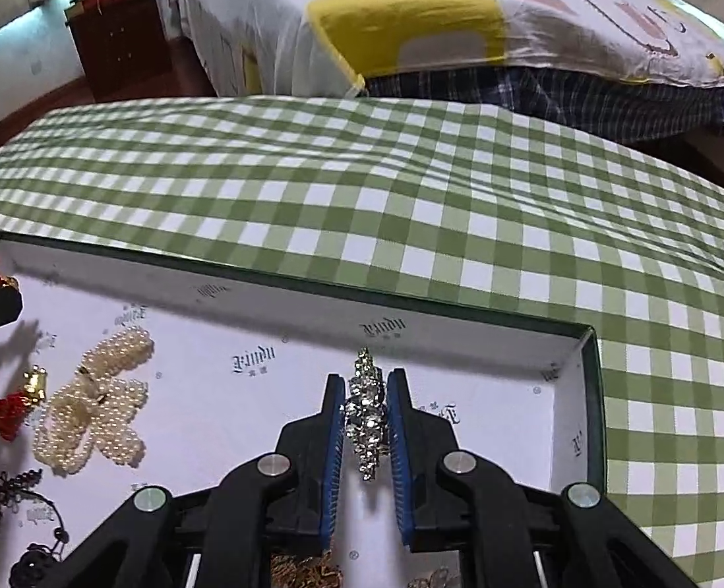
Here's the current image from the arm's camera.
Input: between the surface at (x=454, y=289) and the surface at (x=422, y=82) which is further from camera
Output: The surface at (x=422, y=82).
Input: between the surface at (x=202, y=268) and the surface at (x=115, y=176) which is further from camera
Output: The surface at (x=115, y=176).
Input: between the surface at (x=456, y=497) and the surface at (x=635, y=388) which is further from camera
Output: The surface at (x=635, y=388).
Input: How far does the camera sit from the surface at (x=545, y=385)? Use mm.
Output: 153 mm.
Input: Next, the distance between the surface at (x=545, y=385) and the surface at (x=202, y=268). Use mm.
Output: 148 mm.
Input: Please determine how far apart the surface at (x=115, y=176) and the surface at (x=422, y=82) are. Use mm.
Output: 305 mm.
